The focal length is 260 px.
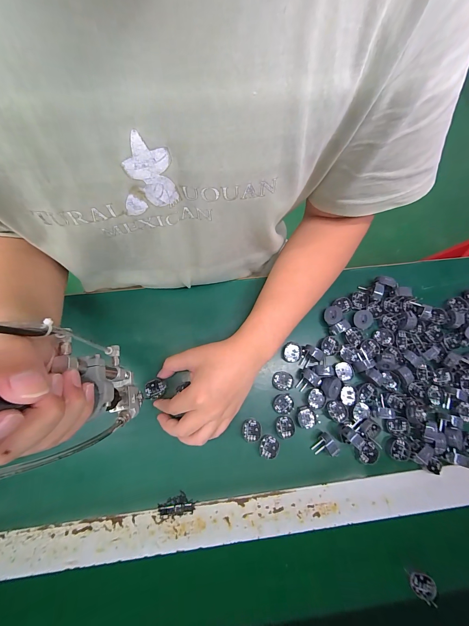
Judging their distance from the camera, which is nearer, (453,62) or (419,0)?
(419,0)

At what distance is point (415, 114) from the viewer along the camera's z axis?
22.0cm

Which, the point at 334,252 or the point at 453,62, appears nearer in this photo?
the point at 453,62

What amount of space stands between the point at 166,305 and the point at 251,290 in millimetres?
129

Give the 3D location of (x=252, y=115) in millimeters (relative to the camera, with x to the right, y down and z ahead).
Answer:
(13, -138, 182)

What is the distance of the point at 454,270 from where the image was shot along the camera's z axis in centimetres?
45.3

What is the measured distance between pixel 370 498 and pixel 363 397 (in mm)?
129

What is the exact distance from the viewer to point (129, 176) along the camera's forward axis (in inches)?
8.13

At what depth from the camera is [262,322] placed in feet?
1.083

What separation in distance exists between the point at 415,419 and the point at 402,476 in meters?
0.078

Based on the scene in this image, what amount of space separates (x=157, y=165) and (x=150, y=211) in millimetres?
46

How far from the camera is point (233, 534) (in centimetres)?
32.4

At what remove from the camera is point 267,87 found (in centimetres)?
17.0

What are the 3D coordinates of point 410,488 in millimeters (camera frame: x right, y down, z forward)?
(234, 232, 345)

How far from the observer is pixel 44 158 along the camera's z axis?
18.4 cm

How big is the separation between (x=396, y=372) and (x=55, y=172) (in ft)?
1.449

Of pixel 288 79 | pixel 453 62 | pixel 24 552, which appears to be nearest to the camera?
pixel 288 79

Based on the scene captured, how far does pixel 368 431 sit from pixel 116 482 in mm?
335

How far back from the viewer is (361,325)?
379 millimetres

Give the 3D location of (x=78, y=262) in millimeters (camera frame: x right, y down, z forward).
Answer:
(-178, -57, 298)

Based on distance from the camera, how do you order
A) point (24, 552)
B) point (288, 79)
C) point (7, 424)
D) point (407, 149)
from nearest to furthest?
point (7, 424) → point (288, 79) → point (407, 149) → point (24, 552)

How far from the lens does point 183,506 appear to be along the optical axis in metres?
0.329

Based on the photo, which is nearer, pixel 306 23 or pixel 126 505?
pixel 306 23
